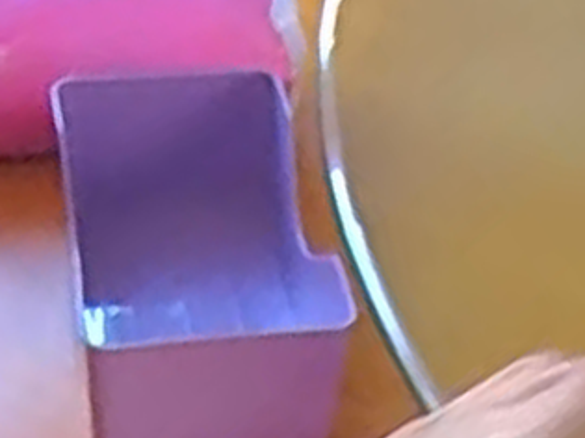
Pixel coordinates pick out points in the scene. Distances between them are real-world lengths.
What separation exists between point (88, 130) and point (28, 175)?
43mm

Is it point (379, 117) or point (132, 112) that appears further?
point (379, 117)

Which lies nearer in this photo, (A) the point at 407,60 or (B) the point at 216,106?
(B) the point at 216,106

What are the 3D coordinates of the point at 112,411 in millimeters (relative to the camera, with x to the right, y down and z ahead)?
(-56, 60, 462)

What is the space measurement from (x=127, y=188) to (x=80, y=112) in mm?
36

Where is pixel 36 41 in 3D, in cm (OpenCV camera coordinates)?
(-10.3, -7.2, 59.0)

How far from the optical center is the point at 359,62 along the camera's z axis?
69.8 centimetres

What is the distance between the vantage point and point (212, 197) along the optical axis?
1.899 ft

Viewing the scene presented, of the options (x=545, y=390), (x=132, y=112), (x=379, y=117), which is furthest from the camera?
(x=379, y=117)

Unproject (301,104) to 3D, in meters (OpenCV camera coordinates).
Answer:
(0.004, -0.047, 0.603)

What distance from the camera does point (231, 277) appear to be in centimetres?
58.3

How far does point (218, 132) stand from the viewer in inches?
22.65

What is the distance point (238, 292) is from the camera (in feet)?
1.91

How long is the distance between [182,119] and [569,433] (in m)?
0.32

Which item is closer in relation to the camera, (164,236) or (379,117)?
(164,236)

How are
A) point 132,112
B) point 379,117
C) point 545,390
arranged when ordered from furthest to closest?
point 379,117 > point 132,112 > point 545,390

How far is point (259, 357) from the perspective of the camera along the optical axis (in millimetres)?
466

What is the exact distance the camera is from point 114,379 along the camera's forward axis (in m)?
0.46

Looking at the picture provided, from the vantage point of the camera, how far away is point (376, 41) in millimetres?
701

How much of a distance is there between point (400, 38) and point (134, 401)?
296 mm

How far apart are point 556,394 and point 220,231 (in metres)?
0.31

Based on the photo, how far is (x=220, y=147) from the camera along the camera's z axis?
57.7 cm

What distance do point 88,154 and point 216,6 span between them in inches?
3.41
